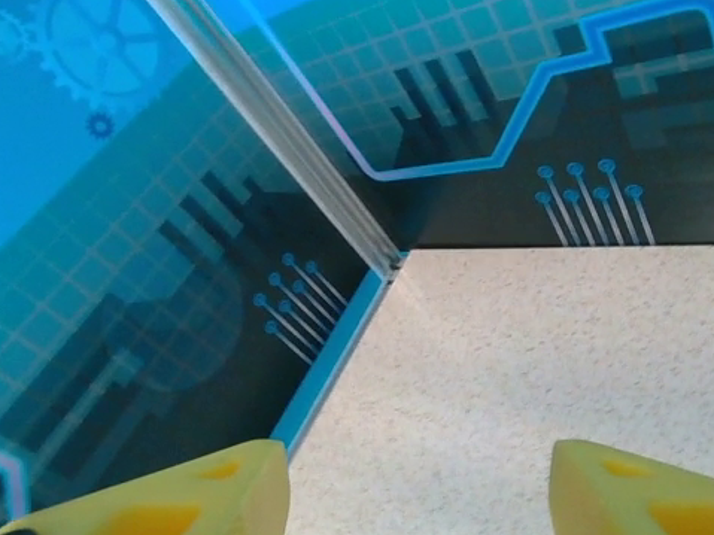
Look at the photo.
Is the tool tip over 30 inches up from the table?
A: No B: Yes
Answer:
A
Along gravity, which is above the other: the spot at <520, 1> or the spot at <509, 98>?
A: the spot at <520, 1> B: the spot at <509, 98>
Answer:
A
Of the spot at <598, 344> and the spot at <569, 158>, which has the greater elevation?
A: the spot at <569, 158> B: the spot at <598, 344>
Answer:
A
